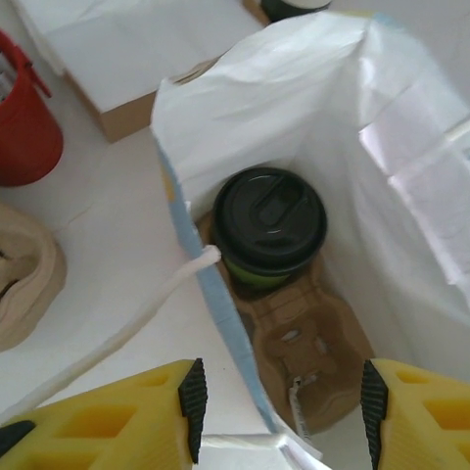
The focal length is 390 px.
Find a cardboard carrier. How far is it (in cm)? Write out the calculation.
Pixel: (305, 338)
Edge pixels: (288, 284), (336, 421)
Apparent span = √((336 - 288)² + (421 - 284)²) = 145 px
True span ≈ 12.8 cm
Depth = focal length · true span / apparent span = 390 · 12.8 / 145 = 34.4 cm
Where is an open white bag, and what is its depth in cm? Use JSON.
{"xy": [422, 127], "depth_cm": 19.1}
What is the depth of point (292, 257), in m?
0.278
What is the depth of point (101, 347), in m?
0.348
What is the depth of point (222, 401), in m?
0.364
